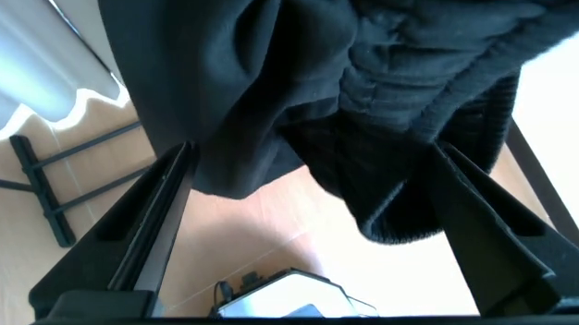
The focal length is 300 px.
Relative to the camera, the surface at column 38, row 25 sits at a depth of 0.678 m.
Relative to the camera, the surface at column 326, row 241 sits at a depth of 1.151 m.
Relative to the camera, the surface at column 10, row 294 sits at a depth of 0.901 m.
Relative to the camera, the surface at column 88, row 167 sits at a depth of 1.019 m.
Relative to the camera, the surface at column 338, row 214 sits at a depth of 1.178 m.
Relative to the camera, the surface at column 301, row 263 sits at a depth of 1.116 m.
